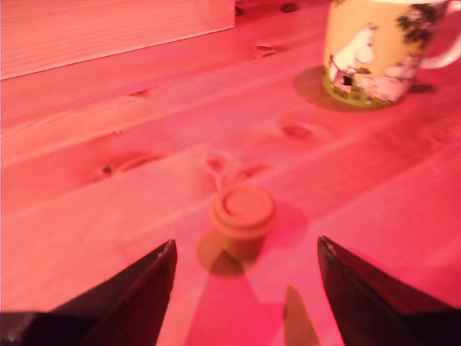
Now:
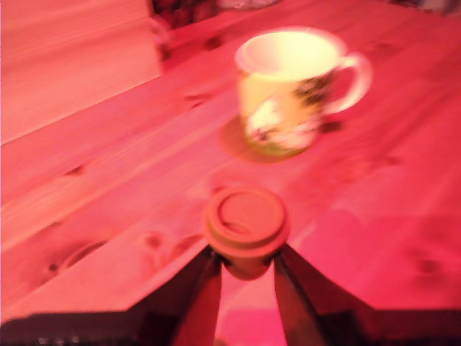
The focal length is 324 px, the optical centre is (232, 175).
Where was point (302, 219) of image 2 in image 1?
[387, 167]
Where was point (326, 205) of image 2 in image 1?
[417, 158]
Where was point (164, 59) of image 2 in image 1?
[238, 15]
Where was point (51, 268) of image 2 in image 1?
[105, 170]
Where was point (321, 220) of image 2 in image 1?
[411, 171]
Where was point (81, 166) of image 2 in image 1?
[146, 90]
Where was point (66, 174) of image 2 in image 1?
[131, 94]
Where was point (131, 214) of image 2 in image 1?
[193, 136]
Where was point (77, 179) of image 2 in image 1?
[141, 100]
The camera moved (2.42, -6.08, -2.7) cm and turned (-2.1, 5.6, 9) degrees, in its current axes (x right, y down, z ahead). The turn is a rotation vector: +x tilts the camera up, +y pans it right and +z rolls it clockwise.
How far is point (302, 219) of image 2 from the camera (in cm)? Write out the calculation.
Same point in image 1: (387, 167)
Lens distortion: small
Corrected for the turn = (387, 167) rotated by (2.1, -5.6, -9) degrees = (346, 135)
Shift in y = 135 - 219 = -84 px
Pixels from centre = 135 - 175 = -40 px
Depth = (focal length * move down - pixels from centre * move ahead) / shift = (324 * (-6.08) - (-40) * (-2.7)) / (-84) = (-1969.92 - 108) / (-84) = -2077.92 / (-84) = 24.7 cm
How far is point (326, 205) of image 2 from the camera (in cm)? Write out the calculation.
Same point in image 1: (417, 158)
Lens distortion: small
Corrected for the turn = (417, 158) rotated by (2.1, -5.6, -9) degrees = (372, 122)
Shift in y = 122 - 205 = -83 px
Pixels from centre = 122 - 175 = -53 px
Depth = (focal length * move down - pixels from centre * move ahead) / shift = (324 * (-6.08) - (-53) * (-2.7)) / (-83) = (-1969.92 - 143.1) / (-83) = -2113.02 / (-83) = 25.5 cm
